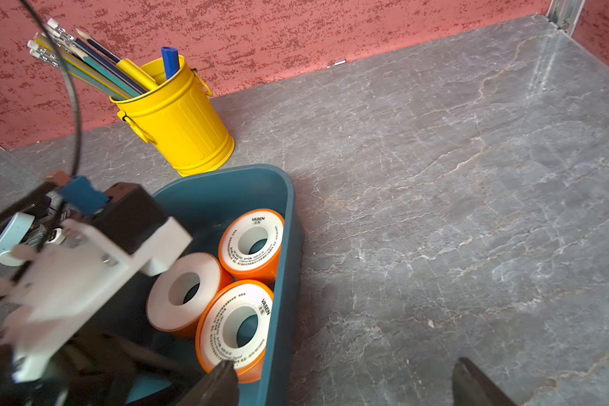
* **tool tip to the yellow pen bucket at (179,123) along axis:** 27.5cm.
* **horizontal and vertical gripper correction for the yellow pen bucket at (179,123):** Left: 19.8cm / up: 4.6cm.
